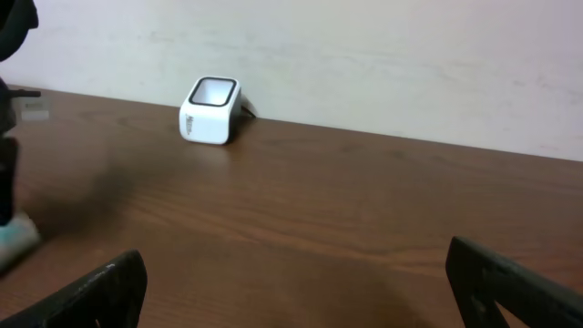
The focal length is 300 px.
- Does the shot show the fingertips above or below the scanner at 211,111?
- Below
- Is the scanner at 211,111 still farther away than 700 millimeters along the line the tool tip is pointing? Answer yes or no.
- No
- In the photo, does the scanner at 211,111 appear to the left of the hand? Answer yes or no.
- Yes
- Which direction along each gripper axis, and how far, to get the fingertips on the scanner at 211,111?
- 131 millimeters to the left, then 56 millimeters down, then 411 millimeters forward
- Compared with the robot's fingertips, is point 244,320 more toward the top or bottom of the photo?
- Bottom
